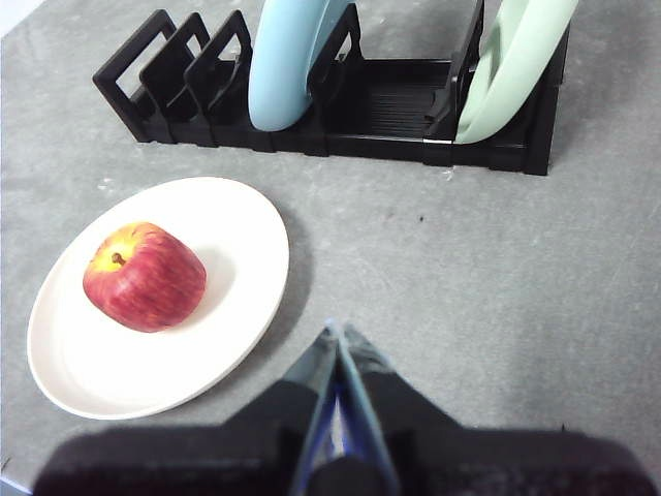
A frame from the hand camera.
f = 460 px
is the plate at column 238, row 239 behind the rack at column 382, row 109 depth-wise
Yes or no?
no
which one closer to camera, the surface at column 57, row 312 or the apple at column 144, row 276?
The apple at column 144, row 276.
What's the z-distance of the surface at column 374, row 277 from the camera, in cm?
Looks like 32.9cm.
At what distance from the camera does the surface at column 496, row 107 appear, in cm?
Maybe 26.9cm.
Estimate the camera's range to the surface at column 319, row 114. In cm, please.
Somewhere near 38.6cm.
